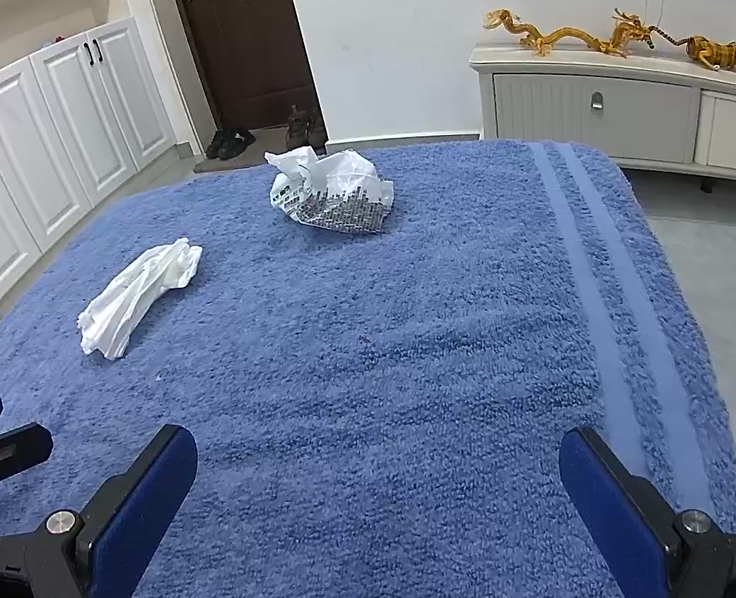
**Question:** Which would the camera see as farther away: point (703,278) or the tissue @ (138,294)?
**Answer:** Point (703,278).

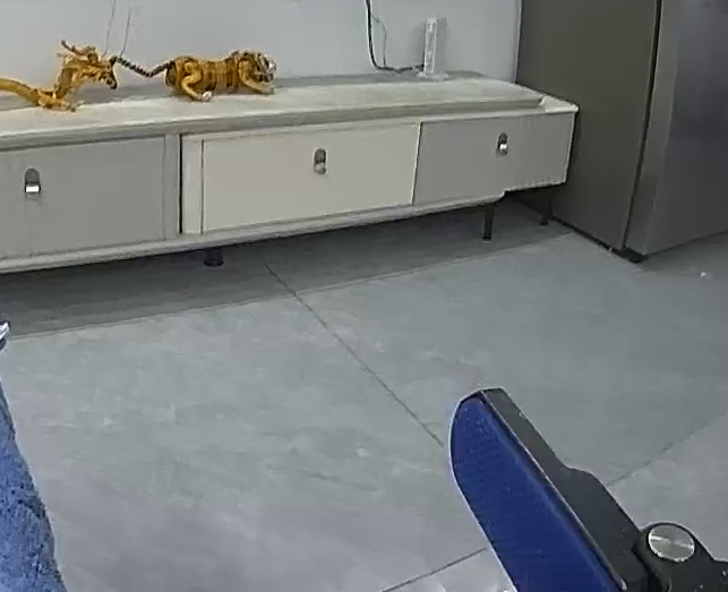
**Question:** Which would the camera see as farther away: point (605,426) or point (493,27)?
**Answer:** Point (493,27).

